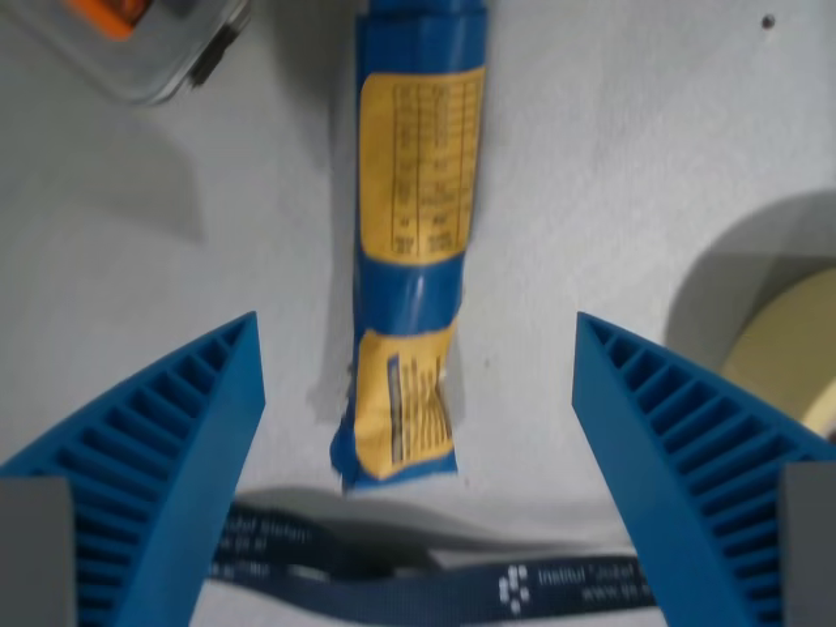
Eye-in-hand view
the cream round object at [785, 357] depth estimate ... 234 millimetres
